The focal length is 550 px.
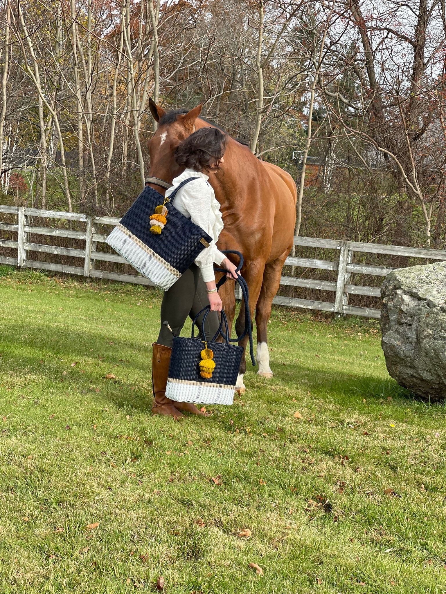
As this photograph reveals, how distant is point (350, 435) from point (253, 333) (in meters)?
5.03

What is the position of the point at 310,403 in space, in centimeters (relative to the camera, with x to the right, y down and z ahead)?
(80, 98, 501)

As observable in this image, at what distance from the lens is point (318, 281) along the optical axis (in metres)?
11.0

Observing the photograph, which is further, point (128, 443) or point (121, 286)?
point (121, 286)

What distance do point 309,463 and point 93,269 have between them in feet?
34.5

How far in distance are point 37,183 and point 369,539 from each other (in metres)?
15.1

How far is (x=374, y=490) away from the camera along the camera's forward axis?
3180 millimetres

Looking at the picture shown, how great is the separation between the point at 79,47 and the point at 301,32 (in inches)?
222

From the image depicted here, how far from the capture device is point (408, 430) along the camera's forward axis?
4.28m

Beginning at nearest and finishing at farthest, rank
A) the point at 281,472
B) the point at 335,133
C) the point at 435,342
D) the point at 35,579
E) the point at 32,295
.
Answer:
the point at 35,579 → the point at 281,472 → the point at 435,342 → the point at 32,295 → the point at 335,133

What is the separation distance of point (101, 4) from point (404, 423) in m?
13.6

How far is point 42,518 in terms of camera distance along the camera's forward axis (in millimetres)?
2492

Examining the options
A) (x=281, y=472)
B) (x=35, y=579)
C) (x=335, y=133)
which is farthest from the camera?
(x=335, y=133)

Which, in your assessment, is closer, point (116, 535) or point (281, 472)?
point (116, 535)

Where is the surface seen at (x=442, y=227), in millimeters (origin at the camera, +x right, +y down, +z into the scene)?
(4690, -1483, 11742)

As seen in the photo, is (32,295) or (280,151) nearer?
(32,295)

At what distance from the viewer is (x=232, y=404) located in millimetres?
4711

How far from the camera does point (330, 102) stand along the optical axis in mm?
15945

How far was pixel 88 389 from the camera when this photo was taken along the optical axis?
4.65 metres

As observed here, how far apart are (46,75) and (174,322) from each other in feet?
37.7

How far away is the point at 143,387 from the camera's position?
4.99 meters

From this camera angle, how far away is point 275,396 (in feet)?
17.2

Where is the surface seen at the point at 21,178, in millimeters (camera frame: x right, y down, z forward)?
(-9171, -5397, 25016)
